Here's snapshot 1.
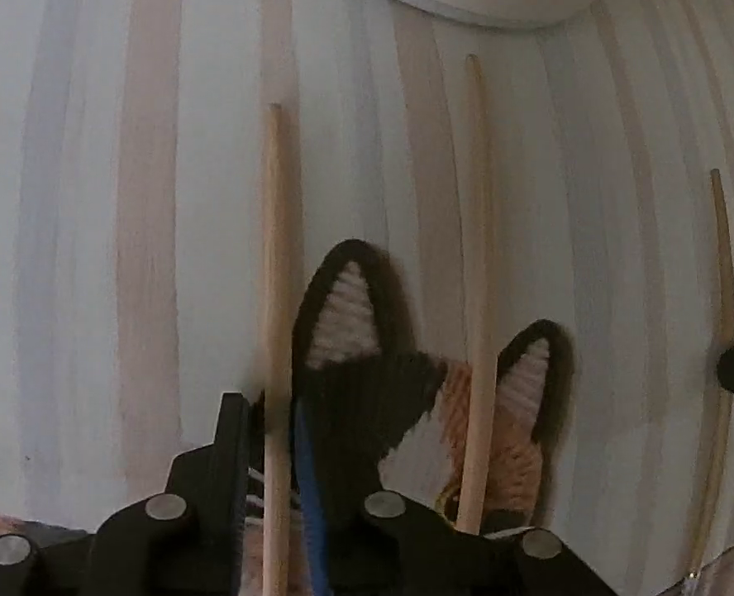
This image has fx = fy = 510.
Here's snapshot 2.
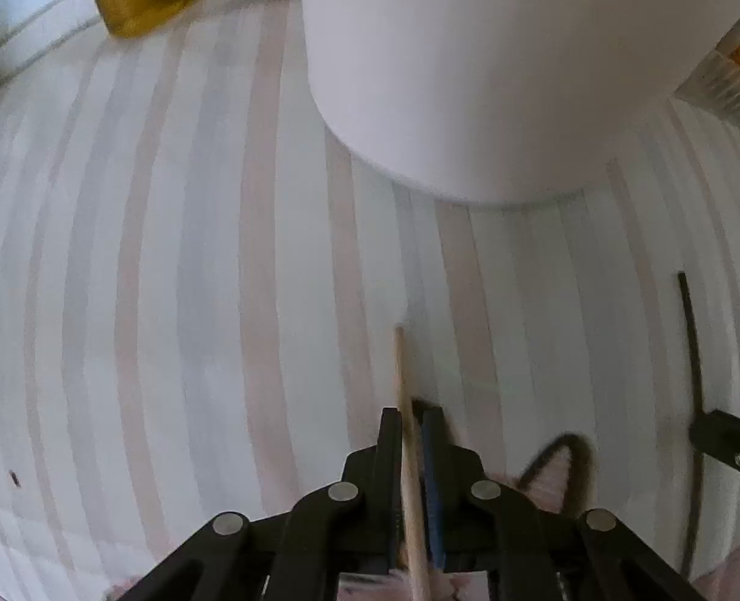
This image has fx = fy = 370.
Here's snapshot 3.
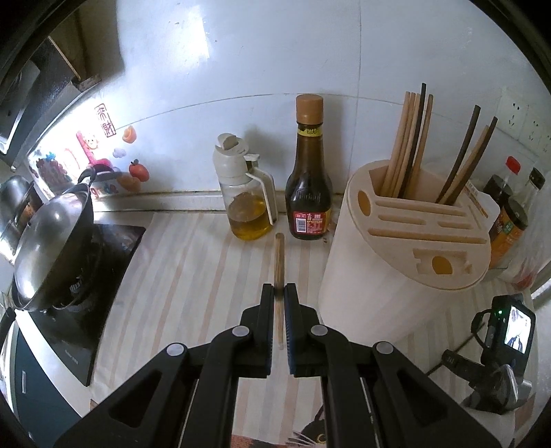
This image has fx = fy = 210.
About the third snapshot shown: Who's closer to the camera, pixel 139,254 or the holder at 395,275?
The holder at 395,275.
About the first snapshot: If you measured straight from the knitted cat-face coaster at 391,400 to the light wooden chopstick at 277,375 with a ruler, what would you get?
3.2 centimetres.
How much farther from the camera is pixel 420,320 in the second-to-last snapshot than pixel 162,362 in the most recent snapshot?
8.7 centimetres.
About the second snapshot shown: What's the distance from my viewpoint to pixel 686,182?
16.2 centimetres.
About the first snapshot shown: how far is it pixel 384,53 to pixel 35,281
11.9 centimetres.
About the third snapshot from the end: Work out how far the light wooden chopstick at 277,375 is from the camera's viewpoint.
12.4 centimetres.
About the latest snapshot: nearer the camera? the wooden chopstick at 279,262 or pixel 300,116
The wooden chopstick at 279,262.
